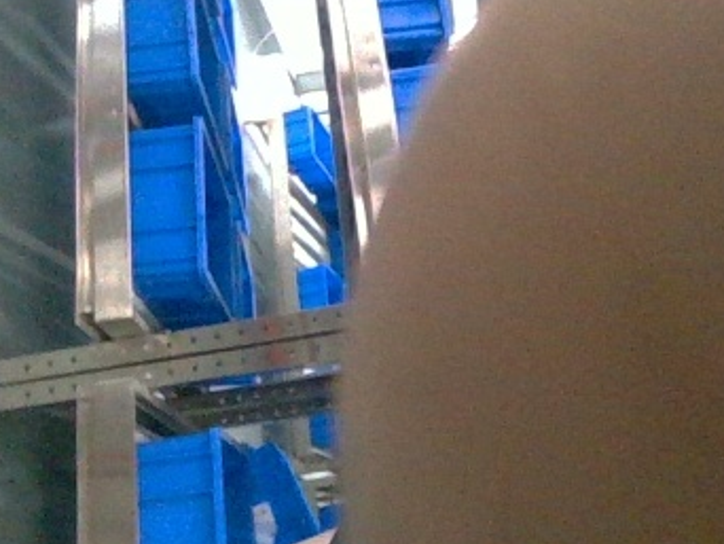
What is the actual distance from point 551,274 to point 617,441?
10 mm

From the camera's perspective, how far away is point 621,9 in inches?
1.90

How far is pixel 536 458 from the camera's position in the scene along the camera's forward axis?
0.050m

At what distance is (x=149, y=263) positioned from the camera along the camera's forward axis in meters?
1.661

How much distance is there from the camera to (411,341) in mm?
57

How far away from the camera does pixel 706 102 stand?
0.147ft

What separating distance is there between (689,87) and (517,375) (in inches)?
0.75

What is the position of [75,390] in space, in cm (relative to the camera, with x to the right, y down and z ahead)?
(-56.0, 22.8, 170.7)

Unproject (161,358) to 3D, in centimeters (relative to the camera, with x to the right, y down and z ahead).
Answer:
(-39.0, 16.5, 170.0)

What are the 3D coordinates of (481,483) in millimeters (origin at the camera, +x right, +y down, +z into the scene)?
(7, 13, 53)

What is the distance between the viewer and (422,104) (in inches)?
2.44

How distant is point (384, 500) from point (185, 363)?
5.506 feet

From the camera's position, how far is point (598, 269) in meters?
0.047

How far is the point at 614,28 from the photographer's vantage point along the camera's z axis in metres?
0.048

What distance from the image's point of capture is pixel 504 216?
2.04 inches
